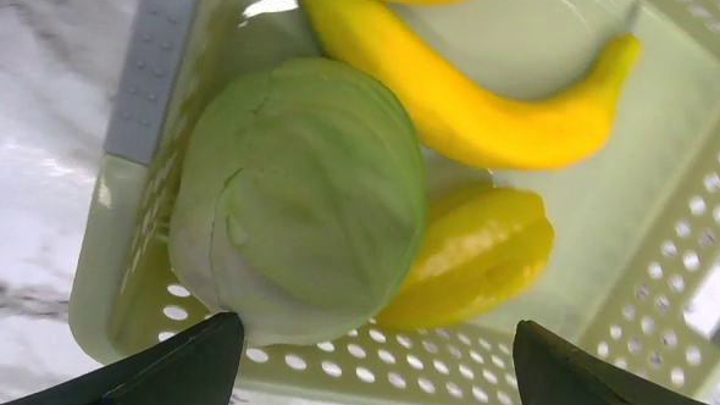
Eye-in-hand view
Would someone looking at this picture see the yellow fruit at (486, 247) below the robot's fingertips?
no
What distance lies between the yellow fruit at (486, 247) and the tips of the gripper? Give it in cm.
9.4
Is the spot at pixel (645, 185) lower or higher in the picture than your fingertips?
higher
